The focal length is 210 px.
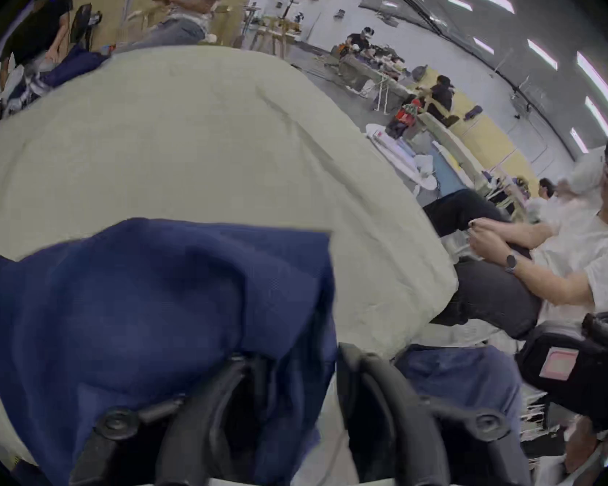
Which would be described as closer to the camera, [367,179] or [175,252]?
[175,252]

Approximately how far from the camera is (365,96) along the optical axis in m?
2.82

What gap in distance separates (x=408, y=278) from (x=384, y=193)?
0.470 ft

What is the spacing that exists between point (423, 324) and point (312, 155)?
27.1cm

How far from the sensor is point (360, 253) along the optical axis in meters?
0.22

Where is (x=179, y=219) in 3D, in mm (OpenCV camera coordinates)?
(-104, -21, 153)

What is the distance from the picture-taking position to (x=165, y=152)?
0.18 metres

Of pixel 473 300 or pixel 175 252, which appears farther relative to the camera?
pixel 473 300

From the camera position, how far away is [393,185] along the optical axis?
34.1cm

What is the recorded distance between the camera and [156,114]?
201 millimetres

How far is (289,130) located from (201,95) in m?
0.17

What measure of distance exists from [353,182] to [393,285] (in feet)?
0.50

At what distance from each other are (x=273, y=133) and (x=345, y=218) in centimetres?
16.0

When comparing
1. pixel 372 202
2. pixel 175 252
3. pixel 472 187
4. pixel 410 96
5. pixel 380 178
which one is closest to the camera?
pixel 175 252

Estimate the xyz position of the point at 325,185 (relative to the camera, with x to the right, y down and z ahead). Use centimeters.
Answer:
(2.7, -7.2, 25.2)

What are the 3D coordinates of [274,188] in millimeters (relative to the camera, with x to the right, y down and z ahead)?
(-31, -59, 214)

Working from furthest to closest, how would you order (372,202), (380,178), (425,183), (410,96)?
(410,96) > (425,183) > (380,178) > (372,202)

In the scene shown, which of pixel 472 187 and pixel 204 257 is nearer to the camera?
pixel 204 257

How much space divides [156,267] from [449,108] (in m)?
3.80

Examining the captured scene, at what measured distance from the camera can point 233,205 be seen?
18.2 cm

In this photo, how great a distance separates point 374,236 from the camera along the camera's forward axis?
0.25 m

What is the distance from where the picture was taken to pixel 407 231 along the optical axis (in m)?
0.29

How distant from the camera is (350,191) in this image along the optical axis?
0.884ft
